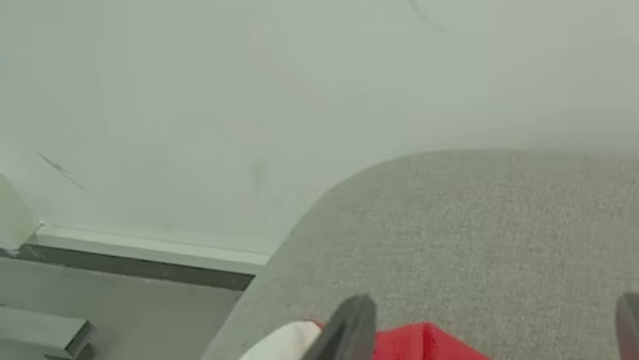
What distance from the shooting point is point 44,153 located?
0.74 m

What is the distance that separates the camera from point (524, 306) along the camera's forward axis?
21.7 cm

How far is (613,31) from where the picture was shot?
391 mm

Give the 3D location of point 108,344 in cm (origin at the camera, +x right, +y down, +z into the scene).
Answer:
(-24.7, 19.8, 77.6)

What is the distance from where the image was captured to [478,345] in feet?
0.69

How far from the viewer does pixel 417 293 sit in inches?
9.49

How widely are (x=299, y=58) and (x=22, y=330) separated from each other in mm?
457

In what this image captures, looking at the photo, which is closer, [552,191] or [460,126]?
[552,191]

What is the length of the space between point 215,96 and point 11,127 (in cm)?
27.1

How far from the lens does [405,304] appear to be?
0.24 m

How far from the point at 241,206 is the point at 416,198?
398 mm

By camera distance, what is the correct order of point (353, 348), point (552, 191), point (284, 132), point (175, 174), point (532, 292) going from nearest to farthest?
point (353, 348)
point (532, 292)
point (552, 191)
point (284, 132)
point (175, 174)

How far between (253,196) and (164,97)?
11.8 centimetres

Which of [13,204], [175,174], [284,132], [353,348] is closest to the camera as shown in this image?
[353,348]

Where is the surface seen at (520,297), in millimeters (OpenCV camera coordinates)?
(76, 44, 221)

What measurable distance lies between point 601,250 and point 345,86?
0.32 m

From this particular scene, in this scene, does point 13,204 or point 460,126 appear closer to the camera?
point 460,126

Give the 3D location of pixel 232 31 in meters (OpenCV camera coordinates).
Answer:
(-0.063, -0.113, 0.532)

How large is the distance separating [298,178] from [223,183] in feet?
0.28

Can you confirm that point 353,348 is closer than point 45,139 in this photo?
Yes

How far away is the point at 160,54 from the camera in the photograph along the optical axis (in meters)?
0.58

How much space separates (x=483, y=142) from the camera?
486 mm

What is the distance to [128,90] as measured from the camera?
626 mm
